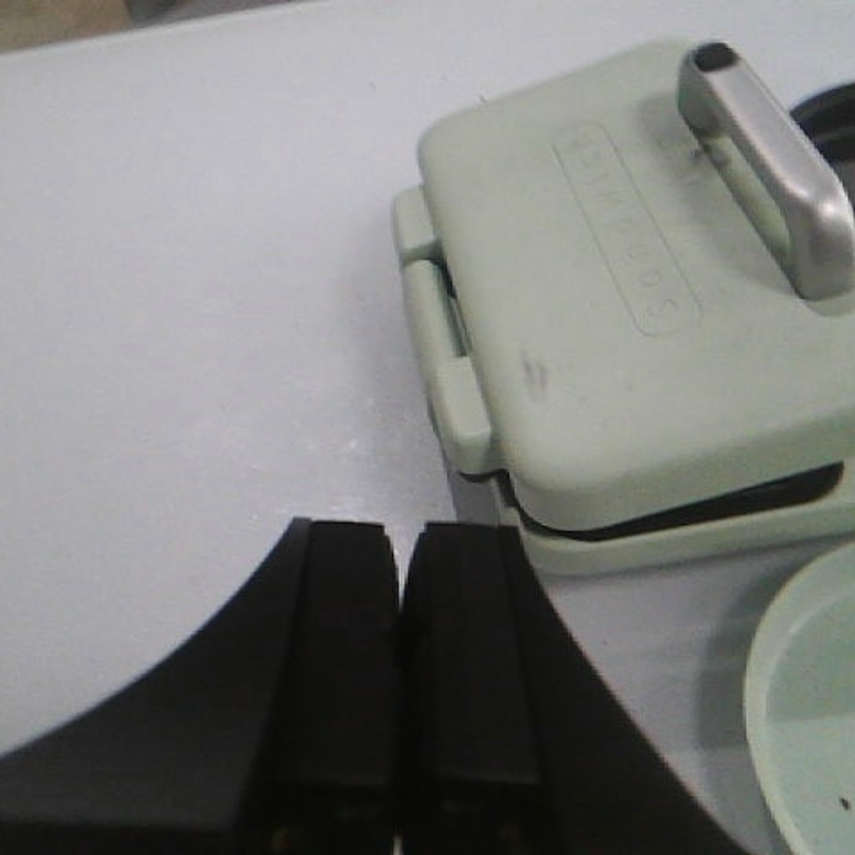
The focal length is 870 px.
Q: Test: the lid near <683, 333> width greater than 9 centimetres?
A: Yes
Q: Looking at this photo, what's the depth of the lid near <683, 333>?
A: About 35.5 centimetres
